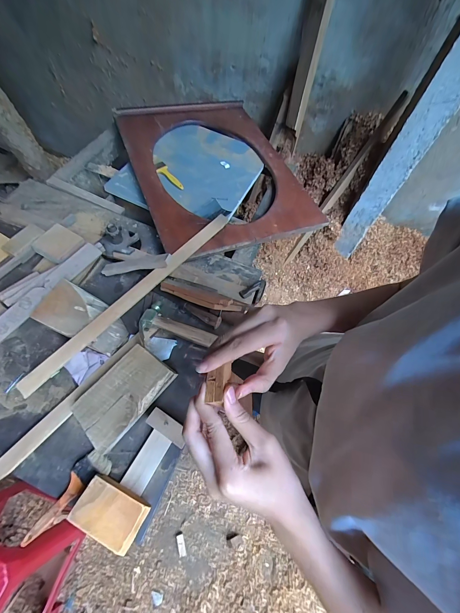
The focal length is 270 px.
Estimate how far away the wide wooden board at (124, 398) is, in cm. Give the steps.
Endpoints: (156, 358), (85, 435)
Actual size ≈ 21.7 cm
Apparent size = √((156 - 85)² + (435 - 358)²) = 105 px
Depth = focal length × actual size / apparent size = 270 × 21.7 / 105 = 55.8 cm
